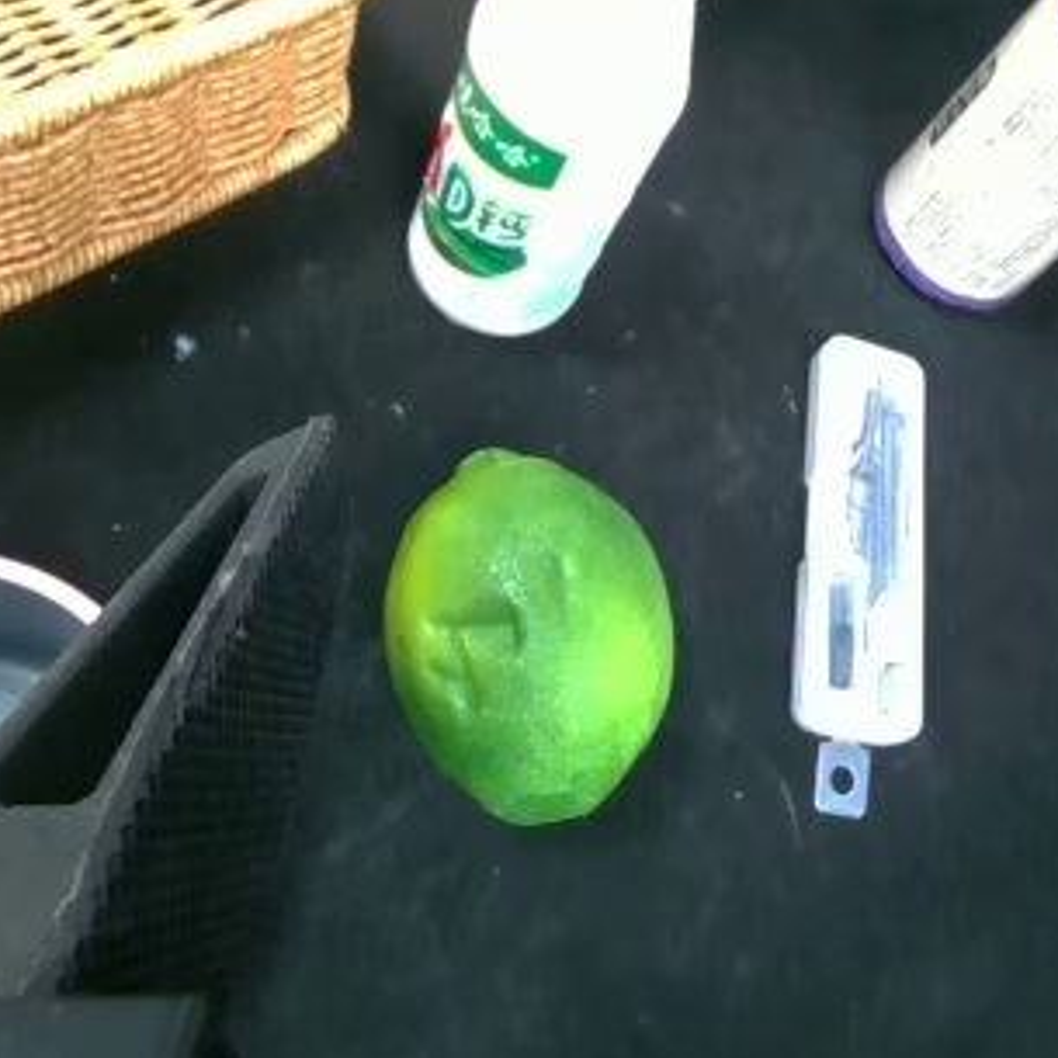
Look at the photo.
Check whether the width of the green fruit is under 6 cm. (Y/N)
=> N
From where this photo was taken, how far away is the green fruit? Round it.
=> approximately 23 cm
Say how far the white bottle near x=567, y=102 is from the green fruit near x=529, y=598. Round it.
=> approximately 11 cm
